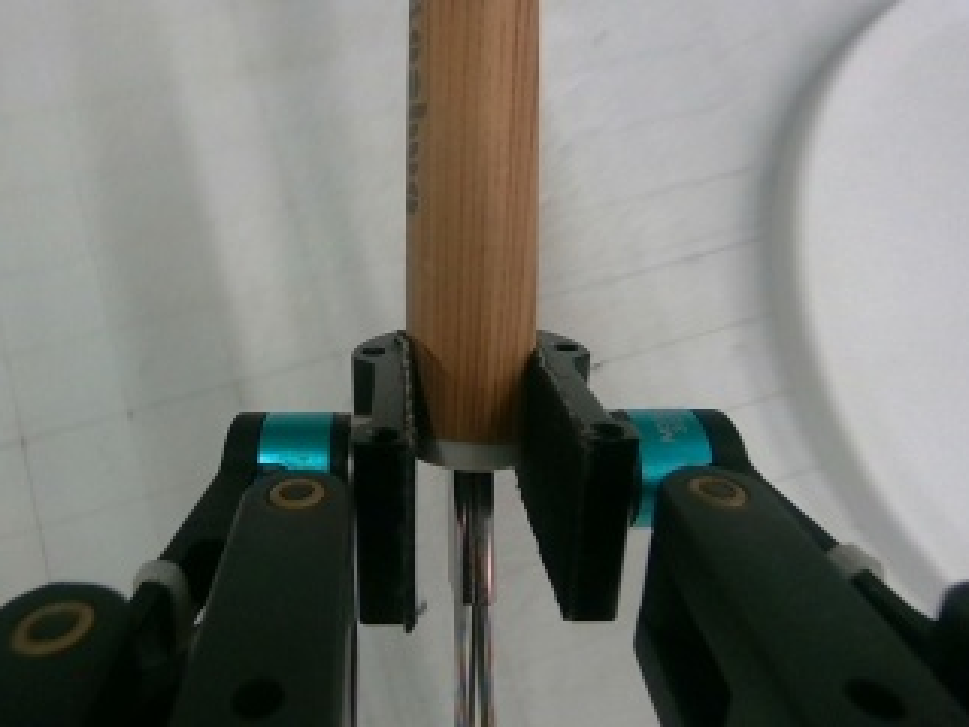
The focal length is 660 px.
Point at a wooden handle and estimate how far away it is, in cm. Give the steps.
Position in the image: (473, 37)
Edges: (410, 234), (534, 234)
Span in the image = 534 − 410 = 124 px
True span ≈ 1.7 cm
Depth = focal length × true span / span in the image = 660 × 1.7 / 124 = 9.0 cm
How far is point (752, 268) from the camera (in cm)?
16.9
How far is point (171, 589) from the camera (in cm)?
6.3
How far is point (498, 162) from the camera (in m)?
0.087
